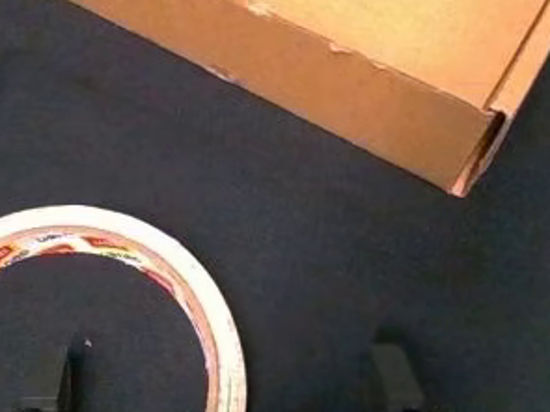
Is it more than 50 cm from the camera to point 53,288? (Y/N)
Answer:
N.
Checking: how far is point 163,289 from my camera right now?
Answer:
19.5 cm.
So which is further, point 508,140 or point 286,384?
Answer:
Point 508,140.
Please tell me the depth of point 392,204 as seen from the camera.
Answer:
21.2 cm.
Report the depth value at point 140,297.
Answer:
19.4 cm.
How far off is point 288,54 from whoever took this picture?
Answer:
20.4 cm.
Judging from the image, how far is point 288,54 from point 163,289?
Answer:
7.3 cm.
